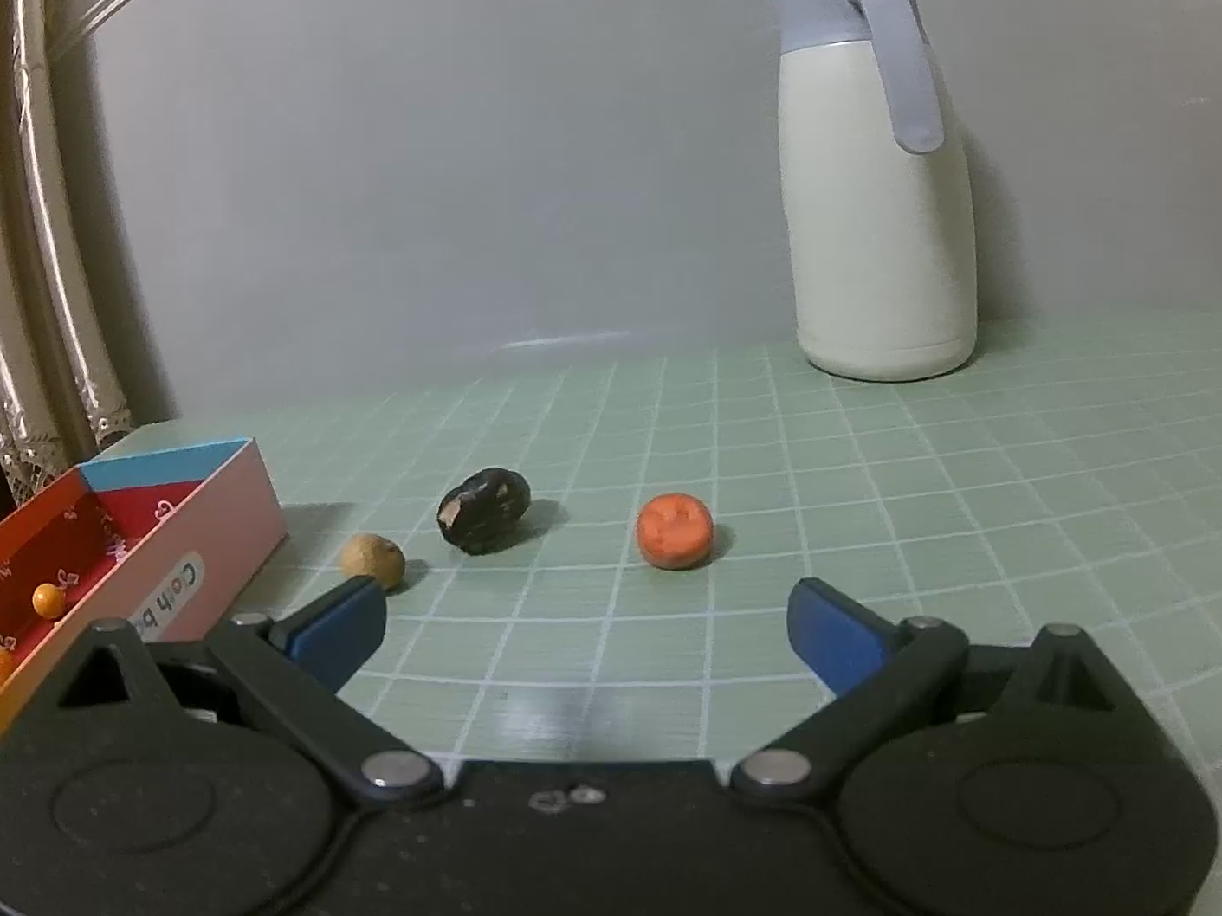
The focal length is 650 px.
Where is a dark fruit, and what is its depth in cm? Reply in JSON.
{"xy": [476, 517], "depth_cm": 27.5}
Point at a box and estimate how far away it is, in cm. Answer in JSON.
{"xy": [154, 540], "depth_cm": 22.3}
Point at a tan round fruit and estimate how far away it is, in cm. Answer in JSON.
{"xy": [371, 556], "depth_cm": 25.9}
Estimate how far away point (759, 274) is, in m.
0.491
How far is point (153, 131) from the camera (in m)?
0.553
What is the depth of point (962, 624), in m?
0.183
